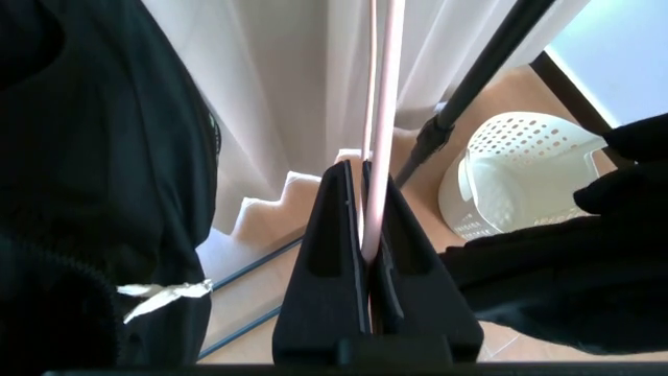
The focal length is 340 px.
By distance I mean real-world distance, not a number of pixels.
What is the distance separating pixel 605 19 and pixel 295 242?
1.22 meters

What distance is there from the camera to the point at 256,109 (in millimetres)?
669

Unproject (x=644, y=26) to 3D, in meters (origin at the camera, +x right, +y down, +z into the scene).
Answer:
(0.914, -0.467, 0.989)

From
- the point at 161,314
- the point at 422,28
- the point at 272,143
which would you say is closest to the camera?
the point at 161,314

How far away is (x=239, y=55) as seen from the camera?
1.728ft

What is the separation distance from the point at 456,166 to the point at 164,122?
0.81m

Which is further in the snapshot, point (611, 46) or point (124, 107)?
point (611, 46)

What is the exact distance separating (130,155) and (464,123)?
49.04 inches

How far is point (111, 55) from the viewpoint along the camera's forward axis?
0.29 meters

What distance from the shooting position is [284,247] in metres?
1.16

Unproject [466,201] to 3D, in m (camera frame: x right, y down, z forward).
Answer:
(0.367, 0.037, 0.921)

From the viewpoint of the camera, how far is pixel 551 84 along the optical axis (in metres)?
1.34

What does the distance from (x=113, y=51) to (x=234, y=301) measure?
0.96 m

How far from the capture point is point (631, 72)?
106.9cm

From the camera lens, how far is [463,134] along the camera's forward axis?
1.30m

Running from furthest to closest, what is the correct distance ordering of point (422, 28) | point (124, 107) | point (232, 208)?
point (232, 208)
point (422, 28)
point (124, 107)

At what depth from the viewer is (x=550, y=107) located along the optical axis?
1344 mm

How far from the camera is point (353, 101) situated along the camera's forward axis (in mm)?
920

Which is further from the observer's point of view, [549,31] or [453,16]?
[549,31]

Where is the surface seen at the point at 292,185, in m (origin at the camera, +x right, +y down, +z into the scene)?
(-0.134, -0.008, 1.232)

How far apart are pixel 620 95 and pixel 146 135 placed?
1.42 m

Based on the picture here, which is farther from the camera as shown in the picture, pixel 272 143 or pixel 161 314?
pixel 272 143
